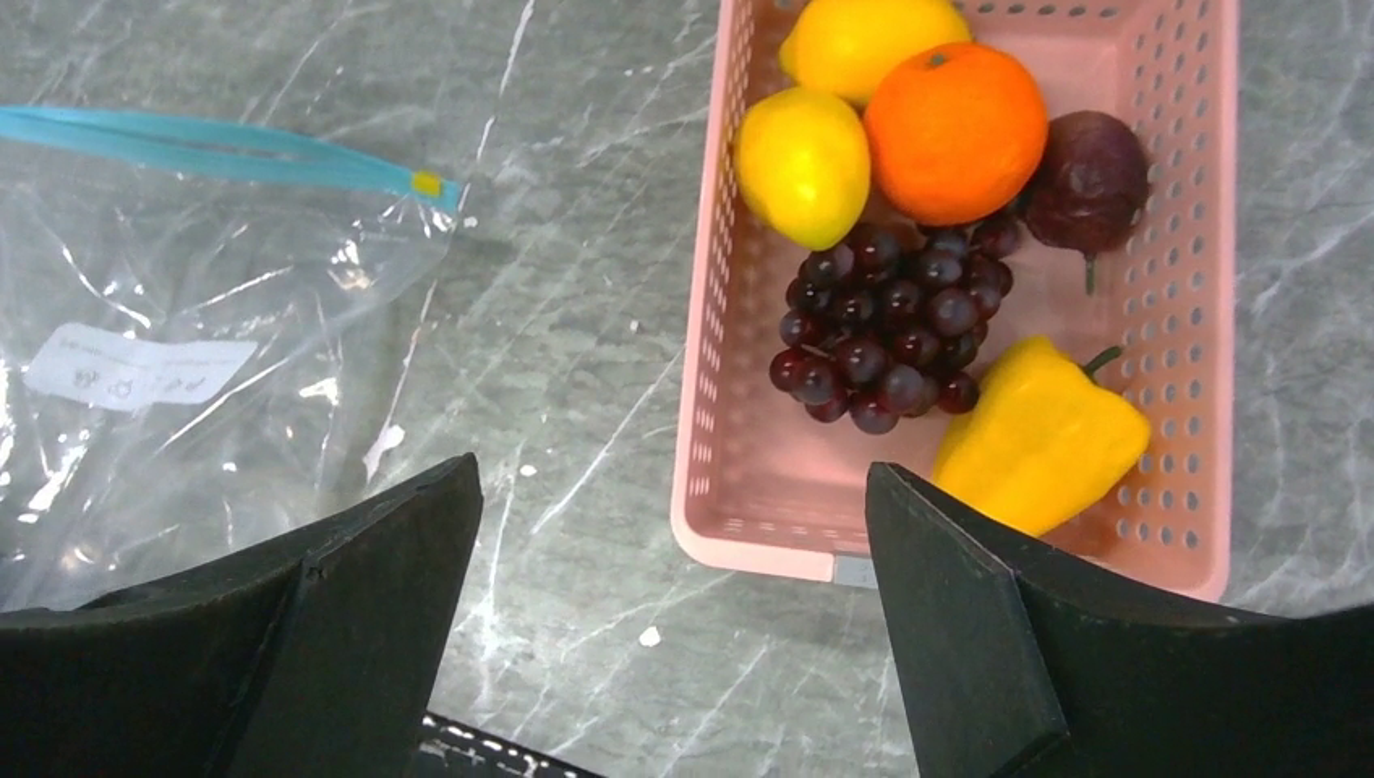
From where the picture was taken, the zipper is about 35.1 cm away.
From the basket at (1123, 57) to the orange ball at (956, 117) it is 15.1 cm.
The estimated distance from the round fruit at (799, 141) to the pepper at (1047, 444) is 15.6 cm.
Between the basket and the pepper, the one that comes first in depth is the pepper.
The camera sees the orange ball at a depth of 27.9 cm.
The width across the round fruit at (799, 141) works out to 5.6 cm.
